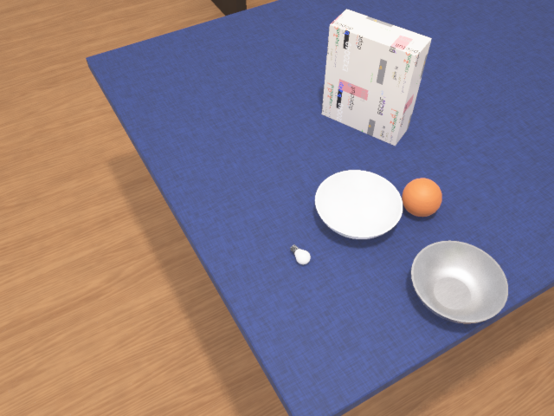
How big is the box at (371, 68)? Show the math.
Real size: about 21.2 cm
Opposite edges: (352, 126), (386, 23)
Size in the image = sqrt((386 - 352)^2 + (126 - 23)^2) = 108 px
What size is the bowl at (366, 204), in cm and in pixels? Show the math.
Real size: about 14.5 cm
Opposite edges: (316, 204), (402, 204)
Size in the image = 402 - 316 = 86 px
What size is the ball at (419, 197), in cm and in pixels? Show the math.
Real size: about 6.4 cm
Opposite edges: (402, 197), (441, 197)
Size in the image = 441 - 402 = 39 px
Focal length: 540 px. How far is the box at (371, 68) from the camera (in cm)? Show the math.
Depth = focal length * real size / size in the image = 540 * 21.2 / 108 = 106.0 cm
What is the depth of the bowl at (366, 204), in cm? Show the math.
Depth = focal length * real size / size in the image = 540 * 14.5 / 86 = 91.0 cm
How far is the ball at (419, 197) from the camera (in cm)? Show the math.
Depth = focal length * real size / size in the image = 540 * 6.4 / 39 = 88.6 cm
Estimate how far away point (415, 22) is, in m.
1.328
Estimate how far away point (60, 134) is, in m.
1.966
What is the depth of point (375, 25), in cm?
94.7
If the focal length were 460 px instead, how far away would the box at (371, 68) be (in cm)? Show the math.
Depth = focal length * real size / size in the image = 460 * 21.2 / 108 = 90.3 cm
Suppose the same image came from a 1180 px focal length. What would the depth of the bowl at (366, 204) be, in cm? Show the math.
Depth = focal length * real size / size in the image = 1180 * 14.5 / 86 = 199.0 cm
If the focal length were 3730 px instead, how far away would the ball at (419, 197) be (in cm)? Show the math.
Depth = focal length * real size / size in the image = 3730 * 6.4 / 39 = 612.1 cm
